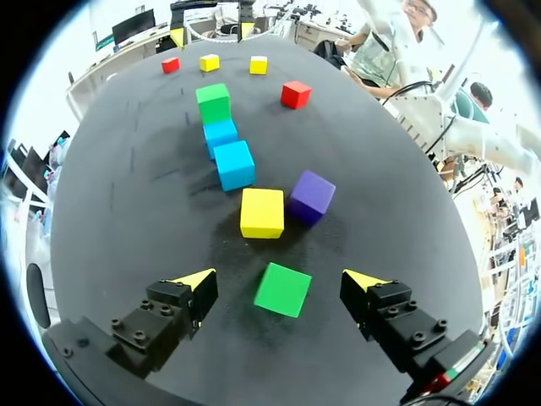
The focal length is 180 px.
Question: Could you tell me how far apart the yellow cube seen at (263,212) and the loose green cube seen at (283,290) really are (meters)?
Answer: 0.055 m

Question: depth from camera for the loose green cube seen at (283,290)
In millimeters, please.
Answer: 106 mm

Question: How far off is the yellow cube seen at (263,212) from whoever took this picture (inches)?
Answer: 5.0 in

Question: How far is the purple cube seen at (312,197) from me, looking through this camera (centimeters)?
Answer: 13.7 cm

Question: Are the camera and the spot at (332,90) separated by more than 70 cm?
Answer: no

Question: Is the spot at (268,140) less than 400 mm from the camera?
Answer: yes

